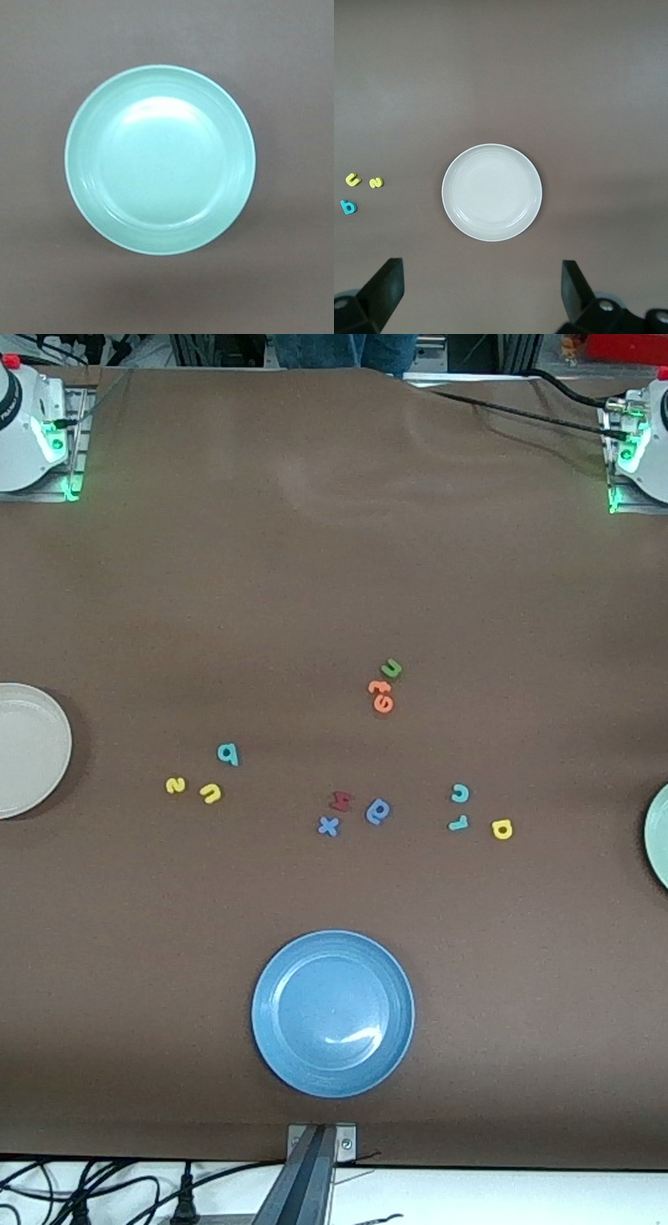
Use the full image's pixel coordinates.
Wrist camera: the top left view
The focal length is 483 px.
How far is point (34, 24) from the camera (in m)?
0.501
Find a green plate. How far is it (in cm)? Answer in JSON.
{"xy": [160, 160], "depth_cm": 52.0}
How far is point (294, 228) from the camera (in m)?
0.538
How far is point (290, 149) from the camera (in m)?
0.524
